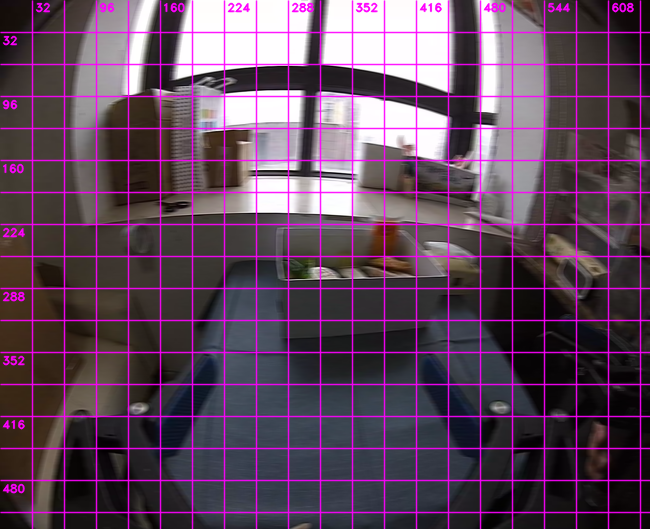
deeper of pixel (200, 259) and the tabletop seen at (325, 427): pixel (200, 259)
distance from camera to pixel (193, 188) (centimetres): 75.8
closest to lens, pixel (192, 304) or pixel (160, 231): pixel (160, 231)
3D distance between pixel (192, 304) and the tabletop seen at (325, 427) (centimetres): 59.4
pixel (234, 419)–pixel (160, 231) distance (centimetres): 53.8
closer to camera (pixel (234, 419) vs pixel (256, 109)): pixel (234, 419)
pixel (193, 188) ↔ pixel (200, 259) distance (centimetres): 32.1
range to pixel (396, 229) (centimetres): 54.7
